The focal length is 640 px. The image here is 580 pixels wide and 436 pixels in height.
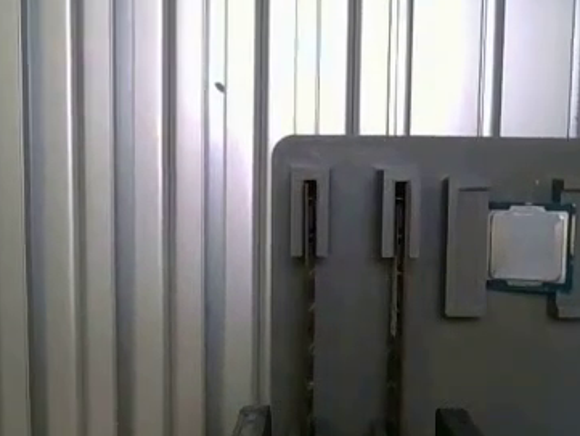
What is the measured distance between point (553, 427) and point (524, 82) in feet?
0.491

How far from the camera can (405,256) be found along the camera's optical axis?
0.258 meters

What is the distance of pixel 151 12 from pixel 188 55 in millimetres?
24

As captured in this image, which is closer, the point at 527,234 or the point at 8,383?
the point at 527,234

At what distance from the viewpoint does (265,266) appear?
0.276m

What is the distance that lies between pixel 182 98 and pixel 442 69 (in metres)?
0.112

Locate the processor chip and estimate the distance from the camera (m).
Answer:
[529,245], 0.258 m

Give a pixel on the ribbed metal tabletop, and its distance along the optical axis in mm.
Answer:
(36, 179), 279 mm

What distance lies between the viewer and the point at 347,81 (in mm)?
274

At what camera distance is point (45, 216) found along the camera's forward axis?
0.916ft

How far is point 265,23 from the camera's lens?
10.79 inches

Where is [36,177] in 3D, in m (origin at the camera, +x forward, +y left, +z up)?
(0.279, 0.110, 0.017)

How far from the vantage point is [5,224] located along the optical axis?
280 millimetres

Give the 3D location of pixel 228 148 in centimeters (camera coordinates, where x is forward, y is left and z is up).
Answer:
(27.6, 2.6, 2.9)

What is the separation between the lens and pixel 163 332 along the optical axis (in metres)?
0.279

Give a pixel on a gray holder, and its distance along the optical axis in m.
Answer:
[516,406], 0.268 m

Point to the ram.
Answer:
[397,319]

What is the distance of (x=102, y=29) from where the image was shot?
27.6 cm

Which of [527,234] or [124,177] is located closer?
[527,234]

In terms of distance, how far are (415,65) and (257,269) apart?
0.110 metres
